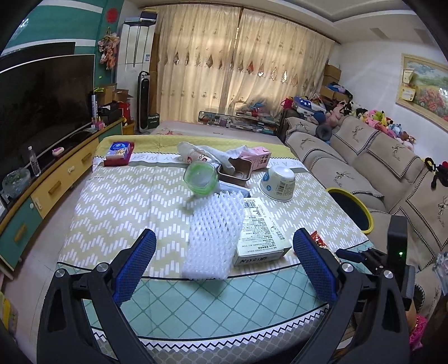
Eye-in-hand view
The span of the upturned paper bowl from edge to edge is 3.3 inches.
The camera's distance to the sofa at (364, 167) comes out to 55.3 inches.
The physical width of the green cup comes out to 2.3 inches.
Of the pale green box and the pink carton, nearest the camera position is the pale green box.
